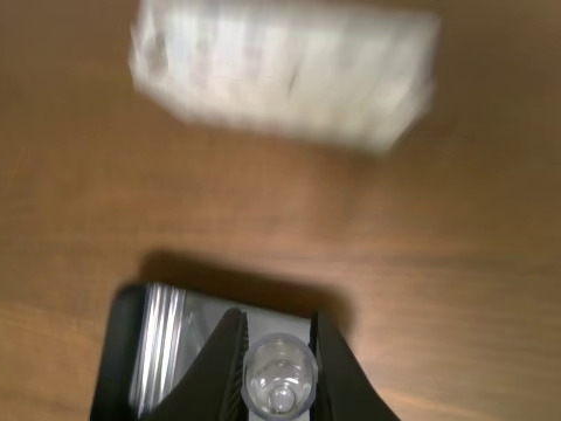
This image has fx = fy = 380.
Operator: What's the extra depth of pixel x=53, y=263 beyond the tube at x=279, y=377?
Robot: 28.2 cm.
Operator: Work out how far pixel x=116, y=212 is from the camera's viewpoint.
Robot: 35.1 cm.
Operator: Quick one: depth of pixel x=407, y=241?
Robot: Approximately 32.0 cm.
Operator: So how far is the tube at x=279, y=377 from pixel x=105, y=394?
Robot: Straight line: 29.2 cm.
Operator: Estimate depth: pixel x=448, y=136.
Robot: Maybe 32.1 cm.
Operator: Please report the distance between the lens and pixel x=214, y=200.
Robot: The depth is 34.1 cm.
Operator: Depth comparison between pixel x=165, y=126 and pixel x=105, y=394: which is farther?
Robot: Probably pixel x=165, y=126.
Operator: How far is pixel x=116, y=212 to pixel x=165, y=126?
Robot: My estimate is 9.1 cm.
